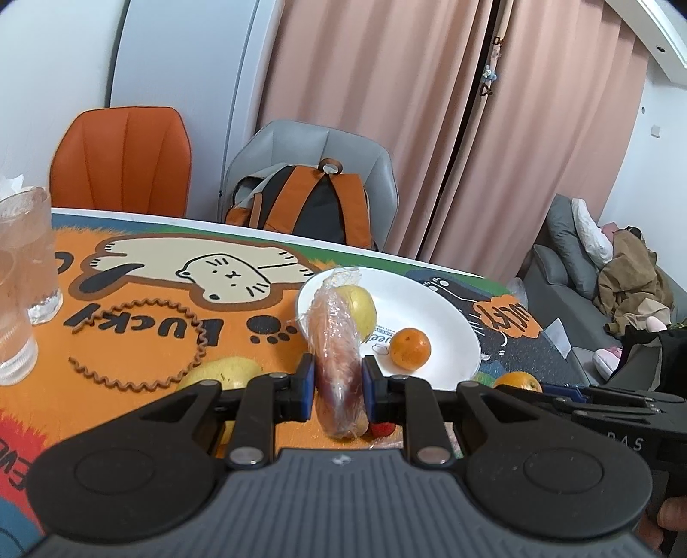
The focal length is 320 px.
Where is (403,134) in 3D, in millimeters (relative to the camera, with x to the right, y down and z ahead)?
(313, -744, 1418)

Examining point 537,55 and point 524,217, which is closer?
point 537,55

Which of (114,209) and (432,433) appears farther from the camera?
(114,209)

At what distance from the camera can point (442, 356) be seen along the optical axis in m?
0.341

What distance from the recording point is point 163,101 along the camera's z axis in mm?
814

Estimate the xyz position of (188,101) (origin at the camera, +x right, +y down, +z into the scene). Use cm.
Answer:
(-49.8, -60.6, 83.7)

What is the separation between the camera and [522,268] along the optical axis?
1.998 metres

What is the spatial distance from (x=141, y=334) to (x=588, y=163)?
8.142 feet

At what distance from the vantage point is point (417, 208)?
1.633 m

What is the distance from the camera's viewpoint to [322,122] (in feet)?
4.519

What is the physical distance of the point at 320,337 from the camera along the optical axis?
14.5 cm

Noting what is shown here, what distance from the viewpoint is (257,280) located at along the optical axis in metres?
0.401

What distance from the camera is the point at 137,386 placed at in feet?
0.729

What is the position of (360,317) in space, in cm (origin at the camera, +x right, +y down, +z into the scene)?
(1.9, 2.9, 29.6)

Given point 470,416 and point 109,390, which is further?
point 109,390

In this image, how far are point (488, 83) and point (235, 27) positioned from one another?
1.218 meters

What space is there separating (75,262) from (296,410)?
41.5 centimetres

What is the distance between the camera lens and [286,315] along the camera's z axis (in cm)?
35.8

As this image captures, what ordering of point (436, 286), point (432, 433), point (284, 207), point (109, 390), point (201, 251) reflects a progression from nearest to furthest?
point (432, 433)
point (109, 390)
point (201, 251)
point (436, 286)
point (284, 207)

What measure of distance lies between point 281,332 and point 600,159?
2459mm

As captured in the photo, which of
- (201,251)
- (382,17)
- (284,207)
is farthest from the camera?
(382,17)

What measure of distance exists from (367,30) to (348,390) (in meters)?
1.583

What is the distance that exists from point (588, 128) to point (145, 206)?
2432 millimetres
